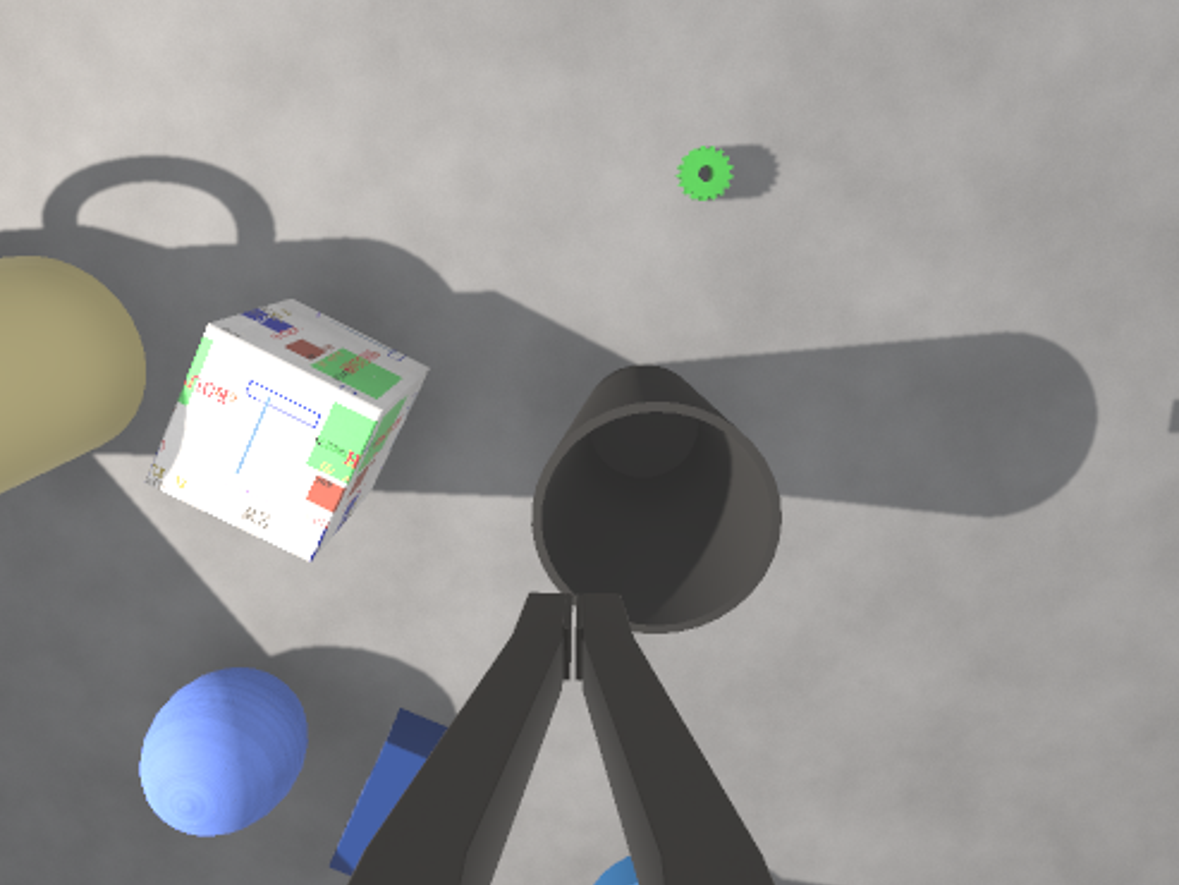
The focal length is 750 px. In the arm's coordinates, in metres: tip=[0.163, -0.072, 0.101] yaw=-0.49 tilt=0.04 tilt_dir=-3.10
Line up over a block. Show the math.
Block: at (386, 783)
Going straight down, the gripper lands at: (593, 415)
Gap right in the image: about -0.093 m
Gap up in the image: about -0.173 m
Image right, in the arm's axes = (cos(yaw), sin(yaw)) = (cos(-0.49), sin(-0.49)) = (0.882, -0.471)
Image up, in the arm's axes = (-sin(yaw), cos(yaw)) = (0.471, 0.882)
Move = gap right * image right + gap up * image up = -0.093 * (0.882, -0.471) + (-0.173) * (0.471, 0.882) = (-0.164, -0.109) m
Target = tip + move = (0.163, -0.072) + (-0.164, -0.109) = (-0.001, -0.181) m
Distance to move = sqrt((-0.164)^2 + (-0.109)^2) = 0.197 m
Lined up to begin with (within 0.02 m)? 0.197 >= 0.02, so no
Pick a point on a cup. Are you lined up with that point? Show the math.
Cup: at (656, 503)
Going straight down, the gripper lands at: (593, 415)
Gap right in the image: about 0.026 m
Gap up in the image: about -0.030 m
Image right, in the arm's axes = (cos(yaw), sin(yaw)) = (cos(-0.49), sin(-0.49)) = (0.882, -0.471)
Image up, in the arm's axes = (-sin(yaw), cos(yaw)) = (0.471, 0.882)
Move = gap right * image right + gap up * image up = 0.026 * (0.882, -0.471) + (-0.030) * (0.471, 0.882) = (0.009, -0.039) m
Target = tip + move = (0.163, -0.072) + (0.009, -0.039) = (0.172, -0.111) m
Distance to move = sqrt(0.009^2 + (-0.039)^2) = 0.040 m
Lined up (within 0.02 m)? 0.040 >= 0.02, so no
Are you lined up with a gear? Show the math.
Gear: at (713, 171)
Going straight down, the gripper lands at: (593, 415)
Gap right in the image: about 0.045 m
Gap up in the image: about 0.100 m
Image right, in the arm's axes = (cos(yaw), sin(yaw)) = (cos(-0.49), sin(-0.49)) = (0.882, -0.471)
Image up, in the arm's axes = (-sin(yaw), cos(yaw)) = (0.471, 0.882)
Move = gap right * image right + gap up * image up = 0.045 * (0.882, -0.471) + 0.100 * (0.471, 0.882) = (0.087, 0.067) m
Target = tip + move = (0.163, -0.072) + (0.087, 0.067) = (0.250, -0.005) m
Distance to move = sqrt(0.087^2 + 0.067^2) = 0.110 m
Lined up (within 0.02 m)? 0.110 >= 0.02, so no
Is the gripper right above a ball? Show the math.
Ball: at (223, 752)
Going straight down, the gripper lands at: (593, 415)
Gap right in the image: about -0.147 m
Gap up in the image: about -0.130 m
Image right, in the arm's axes = (cos(yaw), sin(yaw)) = (cos(-0.49), sin(-0.49)) = (0.882, -0.471)
Image up, in the arm's axes = (-sin(yaw), cos(yaw)) = (0.471, 0.882)
Move = gap right * image right + gap up * image up = -0.147 * (0.882, -0.471) + (-0.130) * (0.471, 0.882) = (-0.191, -0.045) m
Target = tip + move = (0.163, -0.072) + (-0.191, -0.045) = (-0.028, -0.117) m
Distance to move = sqrt((-0.191)^2 + (-0.045)^2) = 0.196 m
Lined up (within 0.02 m)? 0.196 >= 0.02, so no
